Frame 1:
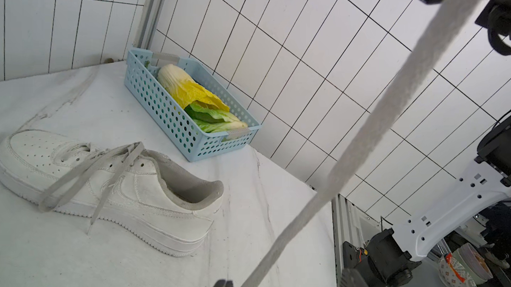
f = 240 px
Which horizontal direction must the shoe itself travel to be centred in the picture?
right
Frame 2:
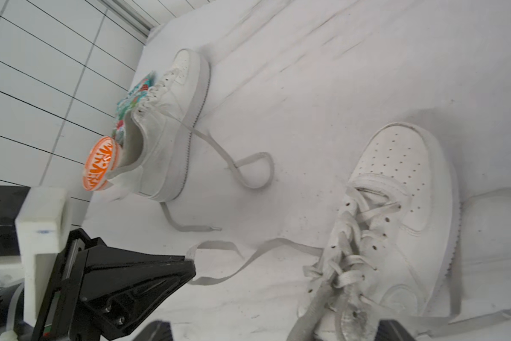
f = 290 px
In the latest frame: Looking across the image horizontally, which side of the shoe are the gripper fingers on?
left
